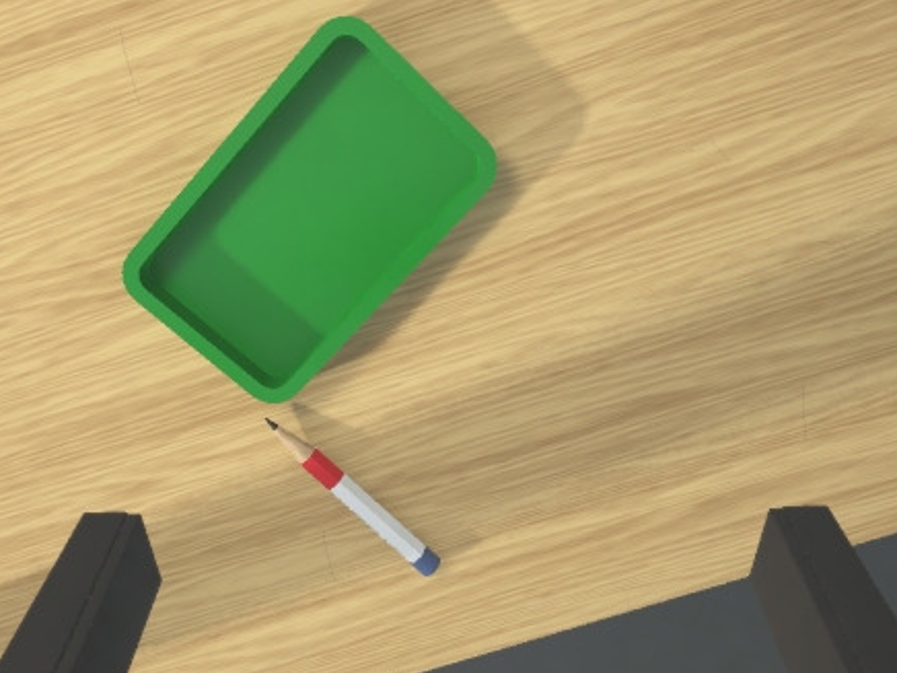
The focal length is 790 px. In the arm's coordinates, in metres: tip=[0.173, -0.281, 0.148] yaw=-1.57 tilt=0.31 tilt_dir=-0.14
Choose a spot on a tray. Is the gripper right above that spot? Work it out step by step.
Tray: at (311, 213)
Going straight down, the gripper lands at: (426, 277)
Offset right in the image ≈ -0.044 m
Offset up in the image ≈ 0.027 m
Image right, in the arm's axes = (cos(yaw), sin(yaw)) = (cos(-1.57), sin(-1.57)) = (0.001, -1.000)
Image up, in the arm's axes = (-sin(yaw), cos(yaw)) = (1.000, 0.001)
Move = offset right * image right + offset up * image up = -0.044 * (0.001, -1.000) + 0.027 * (1.000, 0.001) = (0.027, 0.044) m
New position = tip + move = (0.173, -0.281) + (0.027, 0.044) = (0.200, -0.237) m
Distance to move = sqrt(0.027^2 + 0.044^2) = 0.052 m
Lined up (within 0.02 m)? 0.052 >= 0.02, so no
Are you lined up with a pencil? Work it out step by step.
Pencil: at (359, 503)
Going straight down, the gripper lands at: (426, 277)
Offset right in the image ≈ -0.031 m
Offset up in the image ≈ -0.095 m
Image right, in the arm's axes = (cos(yaw), sin(yaw)) = (cos(-1.57), sin(-1.57)) = (0.001, -1.000)
Image up, in the arm's axes = (-sin(yaw), cos(yaw)) = (1.000, 0.001)
Move = offset right * image right + offset up * image up = -0.031 * (0.001, -1.000) + (-0.095) * (1.000, 0.001) = (-0.095, 0.031) m
New position = tip + move = (0.173, -0.281) + (-0.095, 0.031) = (0.078, -0.250) m
Distance to move = sqrt((-0.095)^2 + 0.031^2) = 0.100 m
Lined up (within 0.02 m)? 0.100 >= 0.02, so no
